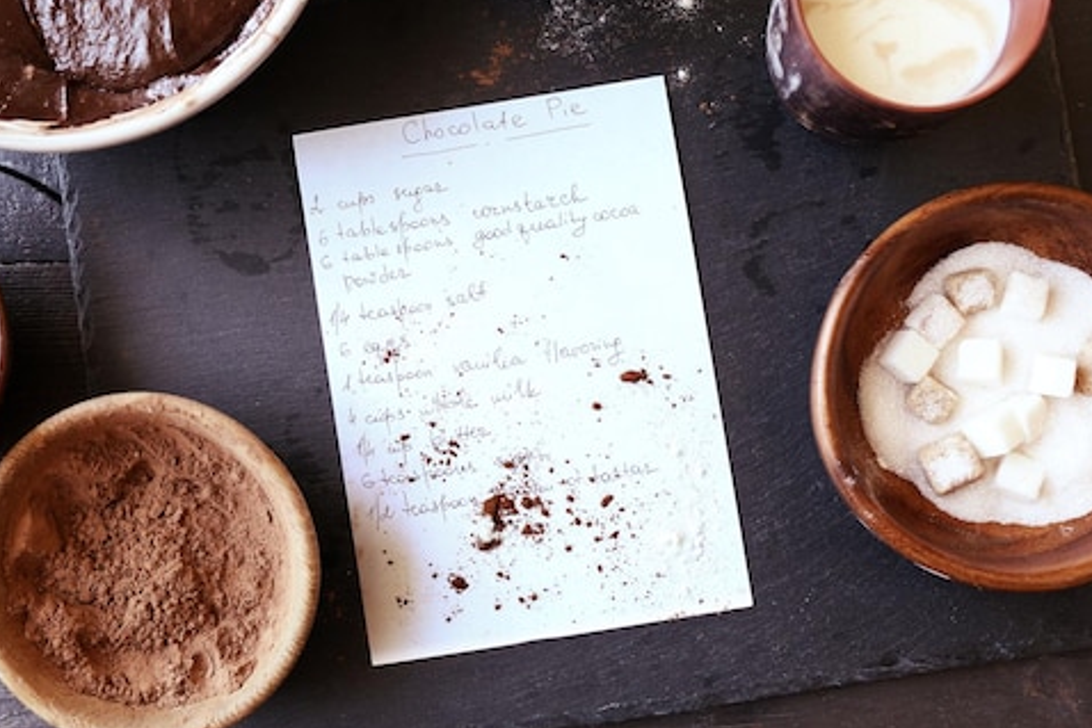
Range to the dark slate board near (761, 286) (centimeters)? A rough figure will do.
79 cm.

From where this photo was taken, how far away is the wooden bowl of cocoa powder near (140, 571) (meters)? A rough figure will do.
0.76 m.

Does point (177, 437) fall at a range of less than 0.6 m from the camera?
No.

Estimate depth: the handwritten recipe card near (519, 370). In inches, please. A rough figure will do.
31 in.

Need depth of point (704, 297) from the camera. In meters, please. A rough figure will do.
0.79 m.

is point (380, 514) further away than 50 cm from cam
Yes.

